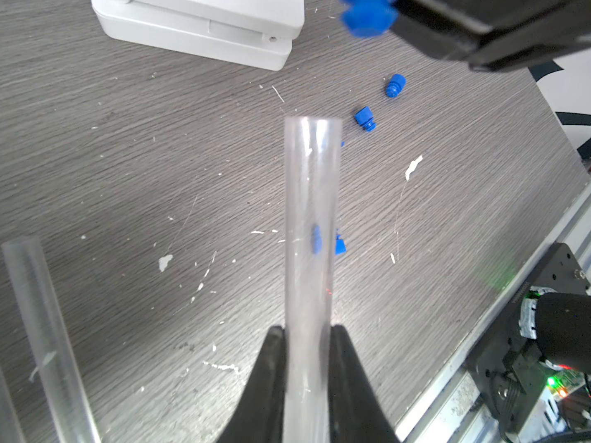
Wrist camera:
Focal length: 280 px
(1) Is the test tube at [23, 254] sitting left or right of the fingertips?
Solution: left
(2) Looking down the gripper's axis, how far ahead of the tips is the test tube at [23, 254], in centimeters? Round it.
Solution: 7 centimeters
